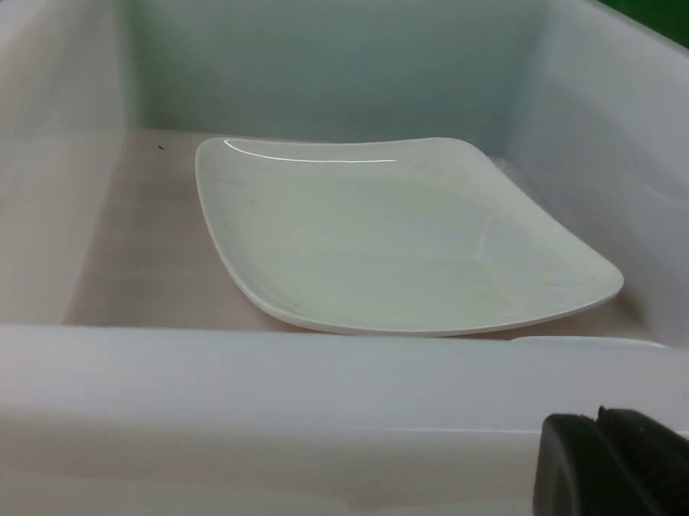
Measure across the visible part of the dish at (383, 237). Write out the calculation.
Physical size ≈ 25.6 cm
Opposite edges: (212, 237), (576, 237)
Size in the image = 576 - 212 = 364 px
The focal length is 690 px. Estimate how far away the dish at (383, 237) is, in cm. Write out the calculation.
Distance from the camera = focal length × physical size / size in the image = 690 × 25.6 / 364 = 48.5 cm
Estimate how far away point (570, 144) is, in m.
0.514
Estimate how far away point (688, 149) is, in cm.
38.8
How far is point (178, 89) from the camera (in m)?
0.568
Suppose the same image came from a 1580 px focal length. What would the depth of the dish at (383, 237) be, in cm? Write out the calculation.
Distance from the camera = focal length × physical size / size in the image = 1580 × 25.6 / 364 = 111.1 cm
